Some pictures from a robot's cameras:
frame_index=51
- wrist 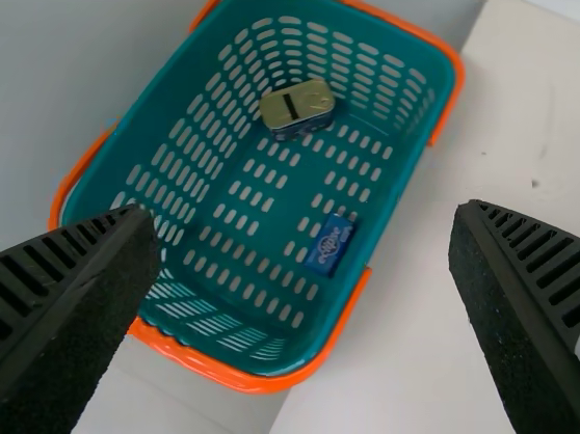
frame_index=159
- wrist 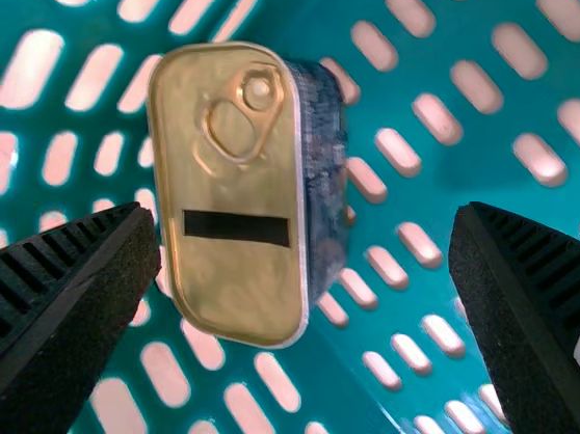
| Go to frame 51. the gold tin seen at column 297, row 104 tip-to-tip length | 103 millimeters |
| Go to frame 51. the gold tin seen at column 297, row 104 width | 67 millimeters |
